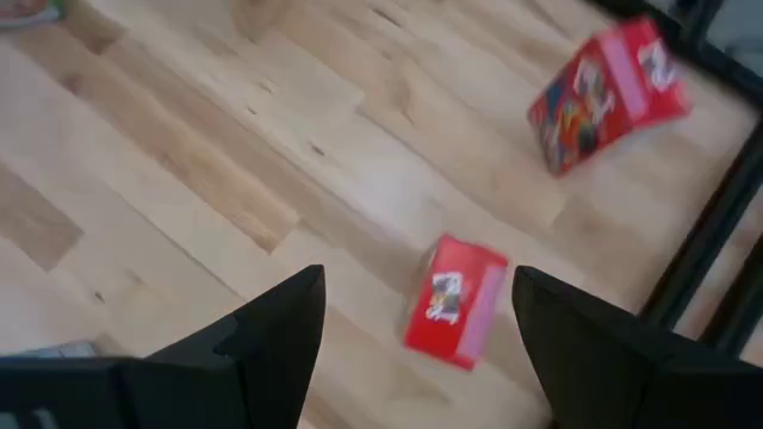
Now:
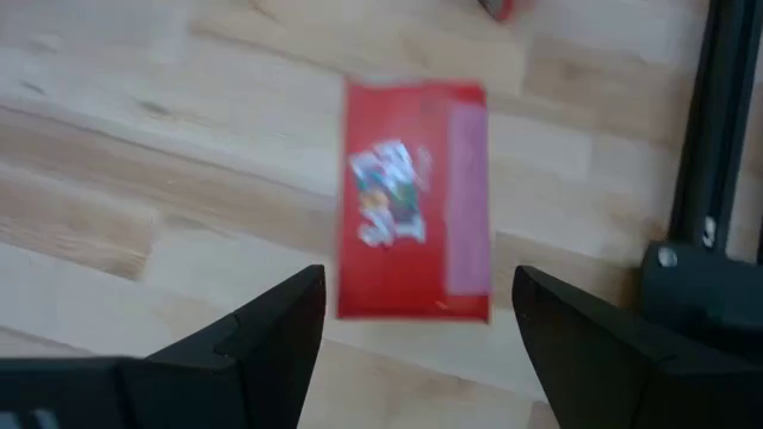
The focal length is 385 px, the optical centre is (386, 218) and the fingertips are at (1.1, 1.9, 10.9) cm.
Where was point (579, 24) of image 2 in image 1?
[606, 197]
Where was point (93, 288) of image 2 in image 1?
[244, 249]
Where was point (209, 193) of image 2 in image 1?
[330, 216]
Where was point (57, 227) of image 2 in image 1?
[236, 201]
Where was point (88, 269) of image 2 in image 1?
[245, 236]
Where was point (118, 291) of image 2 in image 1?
[257, 256]
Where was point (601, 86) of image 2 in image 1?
[604, 244]
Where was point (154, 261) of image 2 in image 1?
[283, 246]
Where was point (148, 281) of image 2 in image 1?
[276, 258]
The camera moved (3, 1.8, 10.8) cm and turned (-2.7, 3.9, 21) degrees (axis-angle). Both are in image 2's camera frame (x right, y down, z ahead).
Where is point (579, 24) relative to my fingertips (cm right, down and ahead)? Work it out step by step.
In image 1: (606, 197)
Lens distortion: small
Without the rotation = (606, 197) rotated by (2.7, -3.9, -21) degrees = (550, 109)
Shift in y = 109 − 24 = 85 px
Pixels from centre = 109 − 218 = -109 px
Depth = (focal length × move down − pixels from centre × move ahead) / shift = (385 × 1.8 − (-109) × 10.8) / 85 = (693 − (-1177.2)) / 85 = 1870.2 / 85 = 22.0 cm
Right of the camera ≈ 11.2 cm
Down from the camera ≈ -11.2 cm
Offset = (right, down, depth) − fingertips = (11.2, -11.2, 22.0) − (1.1, 1.9, 10.9) = (10.1, -13.1, 11.1) cm
Between the fingers? no
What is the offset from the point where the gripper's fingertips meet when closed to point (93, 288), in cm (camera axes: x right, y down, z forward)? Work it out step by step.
In image 1: (244, 249)
Lens distortion: small
Without the rotation = (244, 249) rotated by (2.7, -3.9, -21) degrees = (233, 286)
Shift in x = 233 − 93 = 140 px
Pixels from centre = 233 − 386 = -153 px
Depth = (focal length × move right − pixels from centre × move ahead) / shift = (385 × 3 − (-153) × 10.8) / 140 = (1155 − (-1652.4)) / 140 = 2807.4 / 140 = 20.1 cm
Right of the camera ≈ -15.6 cm
Down from the camera ≈ 3.8 cm
Offset = (right, down, depth) − fingertips = (-15.6, 3.8, 20.1) − (1.1, 1.9, 10.9) = (-16.7, 1.9, 9.2) cm
Between the fingers? no
